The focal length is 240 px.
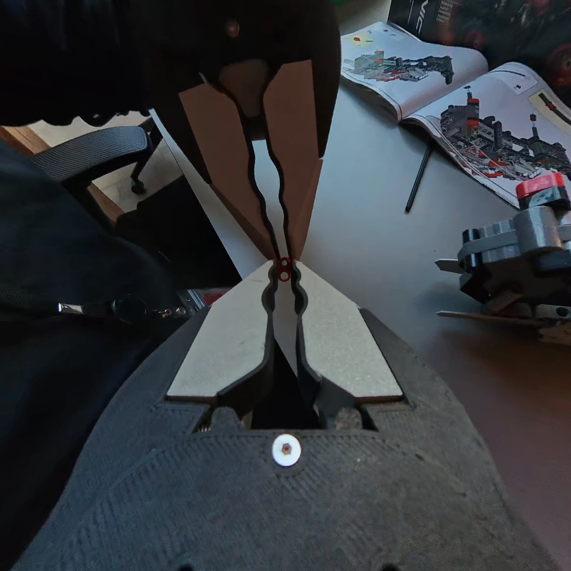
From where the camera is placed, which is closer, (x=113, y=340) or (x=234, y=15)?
(x=234, y=15)

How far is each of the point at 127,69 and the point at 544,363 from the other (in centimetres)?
40.5

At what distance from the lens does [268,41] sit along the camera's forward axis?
10.5 centimetres

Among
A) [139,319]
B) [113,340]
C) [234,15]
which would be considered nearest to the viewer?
[234,15]

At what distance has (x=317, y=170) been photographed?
12.8 cm

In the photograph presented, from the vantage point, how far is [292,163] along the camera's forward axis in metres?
0.125

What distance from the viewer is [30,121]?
0.258 m

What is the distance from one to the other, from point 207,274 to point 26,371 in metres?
0.178

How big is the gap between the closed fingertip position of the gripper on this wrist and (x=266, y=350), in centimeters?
8.4

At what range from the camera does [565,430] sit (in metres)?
0.141

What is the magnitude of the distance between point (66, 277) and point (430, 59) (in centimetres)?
44.2

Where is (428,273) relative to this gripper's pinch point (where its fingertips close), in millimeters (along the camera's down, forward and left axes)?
(4, 39, -115)

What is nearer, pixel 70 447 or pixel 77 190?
pixel 70 447

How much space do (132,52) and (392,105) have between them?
253 millimetres

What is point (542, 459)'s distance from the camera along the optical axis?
137mm

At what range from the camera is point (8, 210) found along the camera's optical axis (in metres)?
0.177

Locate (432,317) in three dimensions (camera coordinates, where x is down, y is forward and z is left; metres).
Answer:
(0.024, 0.178, -0.109)

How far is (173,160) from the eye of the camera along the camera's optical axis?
1367 mm

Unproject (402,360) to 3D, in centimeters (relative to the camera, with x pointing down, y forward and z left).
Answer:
(2.3, 7.5, -3.6)

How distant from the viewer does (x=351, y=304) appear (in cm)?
9.8

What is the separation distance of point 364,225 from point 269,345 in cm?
17.7

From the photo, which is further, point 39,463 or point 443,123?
point 443,123

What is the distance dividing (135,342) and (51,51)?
261 mm

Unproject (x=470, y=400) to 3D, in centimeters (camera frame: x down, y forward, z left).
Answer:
(7.4, 15.4, -11.9)

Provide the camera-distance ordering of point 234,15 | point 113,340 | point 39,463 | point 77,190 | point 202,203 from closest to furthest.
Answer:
point 234,15
point 39,463
point 113,340
point 202,203
point 77,190

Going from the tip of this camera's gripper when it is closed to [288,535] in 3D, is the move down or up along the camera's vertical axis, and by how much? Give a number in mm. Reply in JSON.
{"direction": "down", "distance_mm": 55}

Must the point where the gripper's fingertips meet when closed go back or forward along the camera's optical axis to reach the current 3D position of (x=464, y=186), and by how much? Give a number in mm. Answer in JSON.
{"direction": "forward", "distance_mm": 69}
